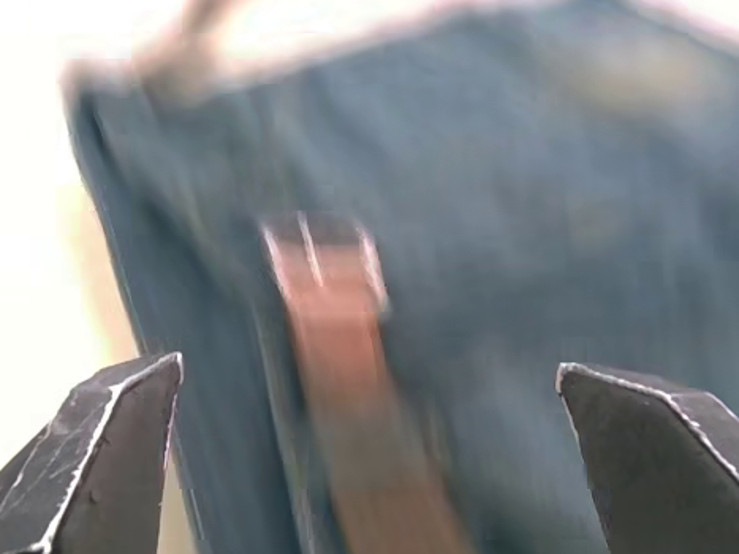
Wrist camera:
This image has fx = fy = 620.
the spot at pixel (149, 451) vs the spot at pixel (21, 469) farther - The spot at pixel (149, 451).
the spot at pixel (671, 523) depth from viewpoint - 8 centimeters.
true distance the spot at pixel (572, 401) to the spot at pixel (21, 469) - 8 centimeters.
distant one of the spot at pixel (572, 401), the spot at pixel (75, 493) - The spot at pixel (572, 401).
camera depth of the spot at pixel (663, 469) - 8 centimeters.
the spot at pixel (670, 410) depth value - 8 centimeters.
direct distance the spot at pixel (663, 469)–the spot at pixel (149, 451) - 7 centimeters.
